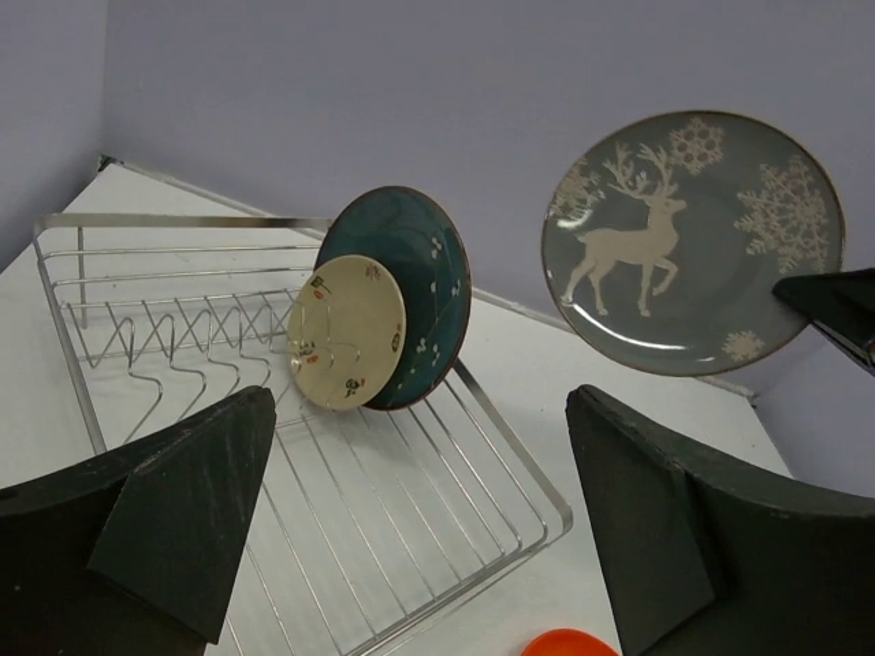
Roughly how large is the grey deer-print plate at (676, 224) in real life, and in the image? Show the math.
Actual size ≈ 20.2 cm
Edges: (693, 112), (693, 375)
Size in pixels = 375 - 112 = 263 px
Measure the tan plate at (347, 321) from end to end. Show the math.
Actual size ≈ 14.9 cm
Edges: (347, 256), (347, 409)
Size in pixels = 409 - 256 = 153 px
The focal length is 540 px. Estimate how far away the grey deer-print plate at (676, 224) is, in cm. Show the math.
Distance from the camera = focal length × actual size / size in pixels = 540 × 20.2 / 263 = 41.5 cm
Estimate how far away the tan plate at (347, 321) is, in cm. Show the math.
Distance from the camera = focal length × actual size / size in pixels = 540 × 14.9 / 153 = 52.6 cm
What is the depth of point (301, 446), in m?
0.495
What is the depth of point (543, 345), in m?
0.814
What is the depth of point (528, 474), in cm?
60.3
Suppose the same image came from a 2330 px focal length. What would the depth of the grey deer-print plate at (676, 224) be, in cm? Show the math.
Distance from the camera = focal length × actual size / size in pixels = 2330 × 20.2 / 263 = 179.0 cm
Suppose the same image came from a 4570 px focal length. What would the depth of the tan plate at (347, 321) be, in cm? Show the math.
Distance from the camera = focal length × actual size / size in pixels = 4570 × 14.9 / 153 = 445.1 cm
